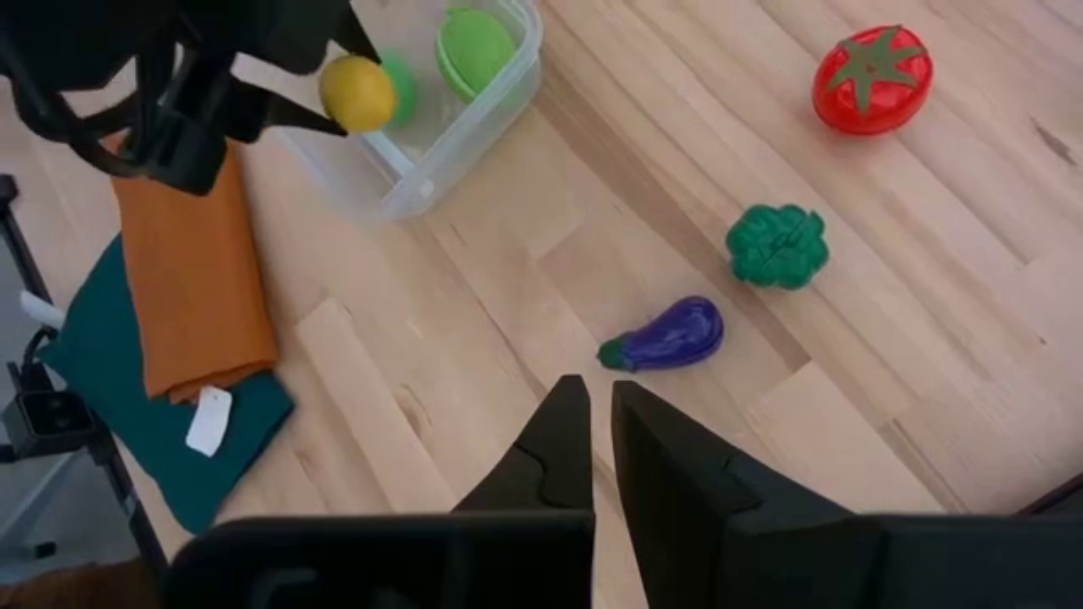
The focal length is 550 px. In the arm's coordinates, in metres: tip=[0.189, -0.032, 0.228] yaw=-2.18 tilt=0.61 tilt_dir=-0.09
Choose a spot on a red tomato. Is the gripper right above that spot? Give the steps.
Red tomato: at (874, 76)
Going straight down, the gripper lands at: (684, 402)
Gap right in the picture ≈ 0.104 m
Gap up in the picture ≈ 0.164 m
Picture right, in the arm's axes = (cos(yaw), sin(yaw)) = (cos(-2.18), sin(-2.18)) = (-0.572, -0.820)
Picture up, in the arm's axes = (-sin(yaw), cos(yaw)) = (0.820, -0.572)
Move = gap right × picture right + gap up × picture up = 0.104 × (-0.572, -0.820) + 0.164 × (0.820, -0.572) = (0.075, -0.179) m
Goal = tip + move = (0.189, -0.032) + (0.075, -0.179) = (0.264, -0.211) m
Distance to move = √(0.075² + (-0.179)²) = 0.194 m
Lined up (within 0.02 m)? 0.194 ≥ 0.02, so no
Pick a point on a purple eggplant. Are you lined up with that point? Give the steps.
Purple eggplant: at (679, 339)
Going straight down, the gripper lands at: (684, 402)
Gap right in the picture ≈ 0.001 m
Gap up in the picture ≈ 0.036 m
Picture right, in the arm's axes = (cos(yaw), sin(yaw)) = (cos(-2.18), sin(-2.18)) = (-0.572, -0.820)
Picture up, in the arm's axes = (-sin(yaw), cos(yaw)) = (0.820, -0.572)
Move = gap right × picture right + gap up × picture up = 0.001 × (-0.572, -0.820) + 0.036 × (0.820, -0.572) = (0.029, -0.021) m
Goal = tip + move = (0.189, -0.032) + (0.029, -0.021) = (0.218, -0.053) m
Distance to move = √(0.029² + (-0.021)²) = 0.036 m
Lined up (within 0.02 m)? 0.036 ≥ 0.02, so no
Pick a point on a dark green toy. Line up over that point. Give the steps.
Dark green toy: at (775, 244)
Going straight down, the gripper lands at: (684, 402)
Gap right in the picture ≈ 0.052 m
Gap up in the picture ≈ 0.080 m
Picture right, in the arm's axes = (cos(yaw), sin(yaw)) = (cos(-2.18), sin(-2.18)) = (-0.572, -0.820)
Picture up, in the arm's axes = (-sin(yaw), cos(yaw)) = (0.820, -0.572)
Move = gap right × picture right + gap up × picture up = 0.052 × (-0.572, -0.820) + 0.080 × (0.820, -0.572) = (0.036, -0.088) m
Goal = tip + move = (0.189, -0.032) + (0.036, -0.088) = (0.225, -0.120) m
Distance to move = √(0.036² + (-0.088)²) = 0.095 m
Lined up already (within 0.02 m)? 0.095 ≥ 0.02, so no
